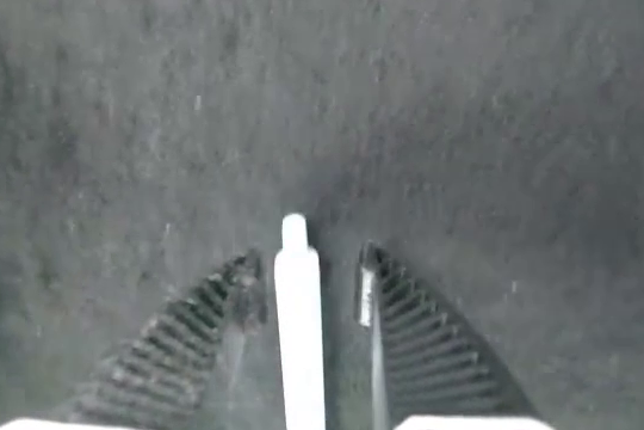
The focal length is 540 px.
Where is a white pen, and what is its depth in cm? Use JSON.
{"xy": [301, 332], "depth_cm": 12.8}
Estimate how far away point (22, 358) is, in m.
0.154
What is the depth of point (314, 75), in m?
0.121
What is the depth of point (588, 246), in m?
0.133
